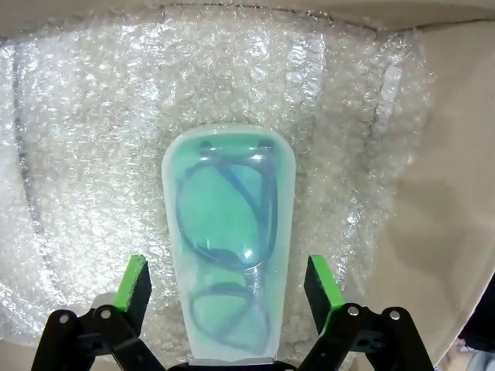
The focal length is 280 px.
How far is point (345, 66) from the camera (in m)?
0.132
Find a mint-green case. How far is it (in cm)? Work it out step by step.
Location: (228, 256)
Endpoints: (170, 243), (289, 243)
Size in pixels = 289 - 170 = 119 px
True size ≈ 6.4 cm
Depth = focal length × true size / size in pixels = 280 × 6.4 / 119 = 15.1 cm
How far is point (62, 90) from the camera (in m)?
0.120
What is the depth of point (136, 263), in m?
0.122
